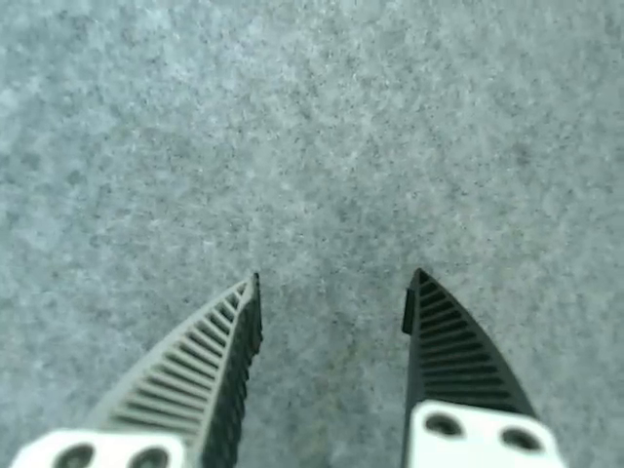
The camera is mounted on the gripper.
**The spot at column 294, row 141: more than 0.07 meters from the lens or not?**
yes

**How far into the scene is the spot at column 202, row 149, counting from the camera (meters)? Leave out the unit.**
0.123

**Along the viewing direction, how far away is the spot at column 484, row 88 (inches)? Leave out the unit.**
6.0

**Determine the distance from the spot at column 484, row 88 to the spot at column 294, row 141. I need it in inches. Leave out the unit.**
2.8

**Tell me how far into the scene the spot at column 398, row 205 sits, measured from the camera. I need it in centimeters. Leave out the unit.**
14.4

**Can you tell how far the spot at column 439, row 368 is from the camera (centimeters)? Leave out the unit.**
9.2

